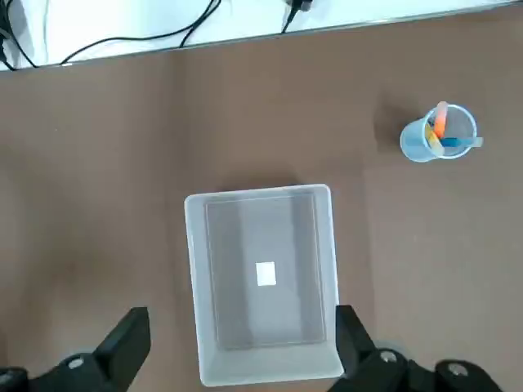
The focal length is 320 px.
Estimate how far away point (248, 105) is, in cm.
60.7
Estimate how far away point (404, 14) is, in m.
0.60
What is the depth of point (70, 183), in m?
0.62
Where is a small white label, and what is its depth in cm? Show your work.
Position in the image: (265, 271)
Opposite edges: (265, 262), (267, 285)
Apparent size = sqrt((267 - 265)**2 + (285 - 262)**2) = 23 px
Actual size ~ 4.6 cm
Distance from the camera = focal length * actual size / apparent size = 320 * 4.6 / 23 = 64.0 cm
